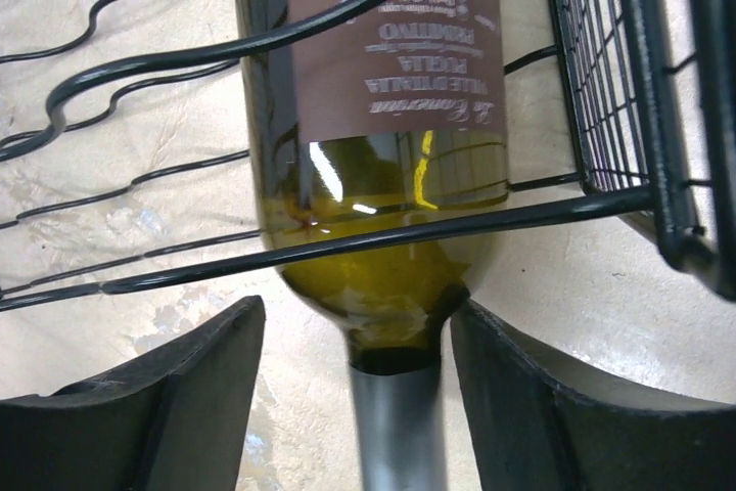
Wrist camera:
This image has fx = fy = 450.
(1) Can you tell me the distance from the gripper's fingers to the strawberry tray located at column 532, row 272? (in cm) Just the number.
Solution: not in the image
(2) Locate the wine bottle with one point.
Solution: column 383, row 205
